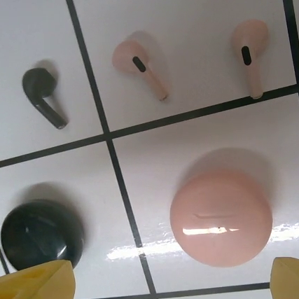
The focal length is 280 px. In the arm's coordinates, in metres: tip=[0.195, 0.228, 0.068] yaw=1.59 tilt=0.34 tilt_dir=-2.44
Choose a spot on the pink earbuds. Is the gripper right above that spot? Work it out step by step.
Pink earbuds: pixel (139, 64)
Where the gripper would land: (194, 213)
Gap right in the picture ≈ -0.023 m
Gap up in the picture ≈ 0.075 m
Picture right, in the arm's axes = (cos(yaw), sin(yaw)) = (cos(1.59), sin(1.59)) = (-0.019, 1.000)
Picture up, in the arm's axes = (-sin(yaw), cos(yaw)) = (-1.000, -0.019)
Move = gap right · picture right + gap up · picture up = -0.023 · (-0.019, 1.000) + 0.075 · (-1.000, -0.019) = (-0.075, -0.024) m
New position = tip + move = (0.195, 0.228) + (-0.075, -0.024) = (0.120, 0.204) m
Length of the move = √((-0.075)² + (-0.024)²) = 0.079 m
Lined up (within 0.02 m)? 0.079 ≥ 0.02, so no
